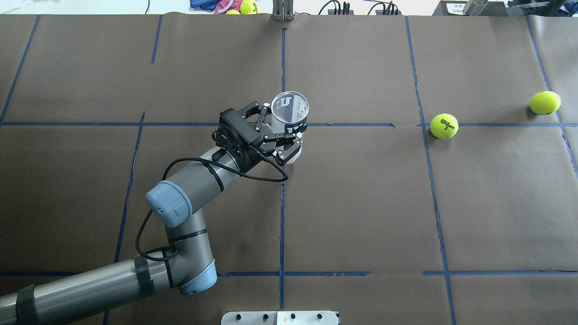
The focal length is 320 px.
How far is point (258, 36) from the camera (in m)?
1.01
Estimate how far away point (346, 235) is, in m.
0.79
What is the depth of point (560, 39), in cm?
101.8
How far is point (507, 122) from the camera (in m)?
0.90
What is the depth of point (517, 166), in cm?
85.6
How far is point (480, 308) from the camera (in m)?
0.73
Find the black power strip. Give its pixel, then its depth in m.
(332, 8), 1.145 m
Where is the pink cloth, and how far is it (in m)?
(221, 5), 1.166 m
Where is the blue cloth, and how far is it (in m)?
(210, 5), 1.173 m
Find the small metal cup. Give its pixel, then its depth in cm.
(471, 6), 107.6 cm
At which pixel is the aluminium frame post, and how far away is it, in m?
(282, 10), 0.991 m
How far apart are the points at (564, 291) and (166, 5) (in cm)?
150.1
